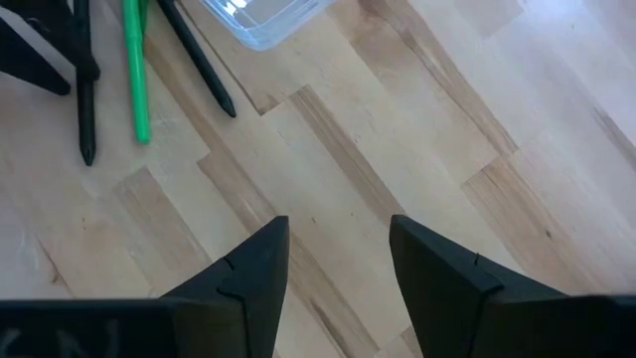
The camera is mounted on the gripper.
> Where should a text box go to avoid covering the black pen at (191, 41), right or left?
right
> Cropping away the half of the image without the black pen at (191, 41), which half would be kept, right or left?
left
